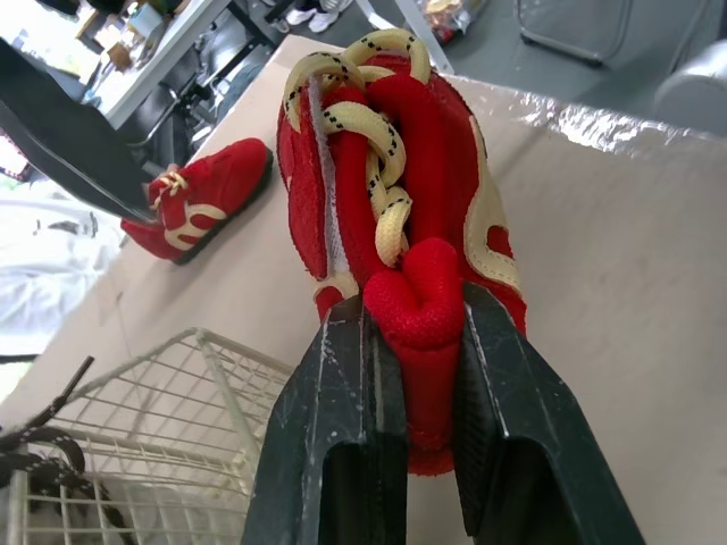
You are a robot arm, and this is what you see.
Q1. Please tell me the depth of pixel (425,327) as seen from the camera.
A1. 66 millimetres, roughly.

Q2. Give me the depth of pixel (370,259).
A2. Maybe 86 millimetres.

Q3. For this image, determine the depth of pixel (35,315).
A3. About 672 millimetres from the camera.

